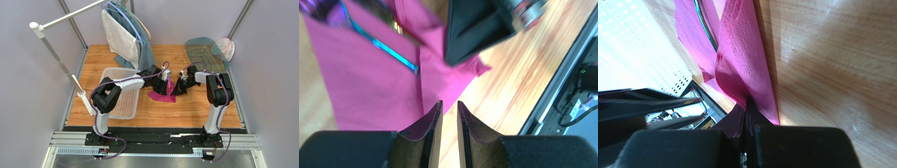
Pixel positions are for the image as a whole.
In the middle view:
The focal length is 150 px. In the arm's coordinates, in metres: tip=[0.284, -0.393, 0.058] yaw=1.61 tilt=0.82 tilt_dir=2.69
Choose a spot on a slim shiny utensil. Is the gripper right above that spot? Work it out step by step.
Slim shiny utensil: at (393, 54)
Where the gripper would land: (434, 95)
Gap right in the image ≈ -0.045 m
Gap up in the image ≈ 0.049 m
Image right, in the arm's axes = (cos(yaw), sin(yaw)) = (cos(1.61), sin(1.61)) = (-0.039, 0.999)
Image up, in the arm's axes = (-sin(yaw), cos(yaw)) = (-0.999, -0.039)
Move = gap right × image right + gap up × image up = -0.045 × (-0.039, 0.999) + 0.049 × (-0.999, -0.039) = (-0.047, -0.047) m
New position = tip + move = (0.284, -0.393) + (-0.047, -0.047) = (0.237, -0.440) m
Length of the move = √((-0.047)² + (-0.047)²) = 0.066 m
Lined up (within 0.02 m)? 0.066 ≥ 0.02, so no
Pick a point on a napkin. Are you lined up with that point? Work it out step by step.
Napkin: at (369, 84)
Where the gripper would land: (434, 95)
Gap right in the image ≈ -0.069 m
Gap up in the image ≈ 0.019 m
Image right, in the arm's axes = (cos(yaw), sin(yaw)) = (cos(1.61), sin(1.61)) = (-0.039, 0.999)
Image up, in the arm's axes = (-sin(yaw), cos(yaw)) = (-0.999, -0.039)
Move = gap right × image right + gap up × image up = -0.069 × (-0.039, 0.999) + 0.019 × (-0.999, -0.039) = (-0.016, -0.070) m
New position = tip + move = (0.284, -0.393) + (-0.016, -0.070) = (0.268, -0.463) m
Length of the move = √((-0.016)² + (-0.070)²) = 0.072 m
Lined up (within 0.02 m)? 0.072 ≥ 0.02, so no
